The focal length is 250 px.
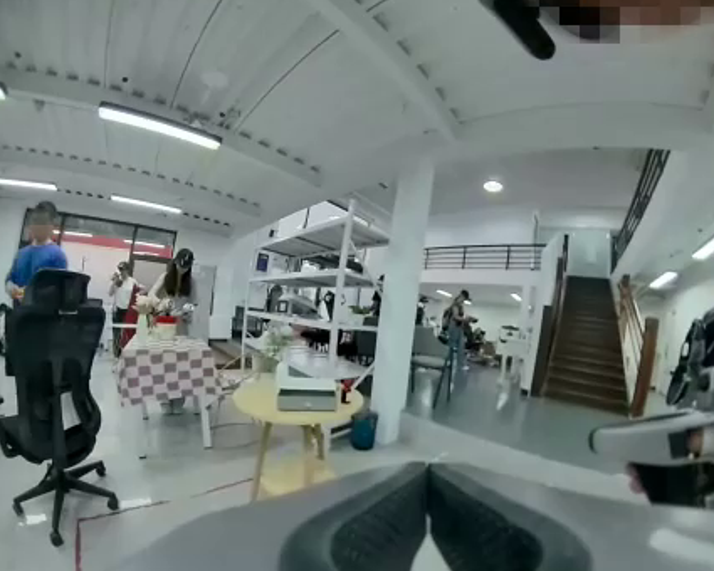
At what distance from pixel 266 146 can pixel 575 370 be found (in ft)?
16.685

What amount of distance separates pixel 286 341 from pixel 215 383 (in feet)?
2.885

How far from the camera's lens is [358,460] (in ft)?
5.484

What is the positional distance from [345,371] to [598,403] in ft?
10.589

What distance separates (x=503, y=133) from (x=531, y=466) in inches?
101.21

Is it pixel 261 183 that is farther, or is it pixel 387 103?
pixel 261 183

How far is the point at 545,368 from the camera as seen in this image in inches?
102.64

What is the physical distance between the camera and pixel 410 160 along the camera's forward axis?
232.7 cm

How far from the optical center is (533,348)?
2.766 meters

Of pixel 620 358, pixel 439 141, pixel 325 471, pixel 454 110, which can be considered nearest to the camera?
pixel 325 471

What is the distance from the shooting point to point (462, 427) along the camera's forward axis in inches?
67.17

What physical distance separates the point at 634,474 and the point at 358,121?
2.828 m

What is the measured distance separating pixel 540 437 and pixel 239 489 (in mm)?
2236

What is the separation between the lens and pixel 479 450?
1465mm

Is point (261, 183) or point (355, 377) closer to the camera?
point (355, 377)

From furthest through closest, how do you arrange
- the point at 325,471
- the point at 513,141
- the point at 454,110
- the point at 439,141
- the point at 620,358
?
1. the point at 620,358
2. the point at 439,141
3. the point at 454,110
4. the point at 513,141
5. the point at 325,471

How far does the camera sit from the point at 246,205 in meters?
4.637

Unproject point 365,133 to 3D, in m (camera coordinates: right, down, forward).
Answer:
(0.028, -1.544, 2.497)

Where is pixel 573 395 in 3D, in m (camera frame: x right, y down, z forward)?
(2.837, 1.384, 2.340)

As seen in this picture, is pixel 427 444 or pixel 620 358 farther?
pixel 620 358

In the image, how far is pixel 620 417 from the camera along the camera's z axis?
1633 mm

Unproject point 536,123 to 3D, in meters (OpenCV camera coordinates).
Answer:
(1.284, -1.352, 1.550)

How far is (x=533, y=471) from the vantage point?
1.141 m
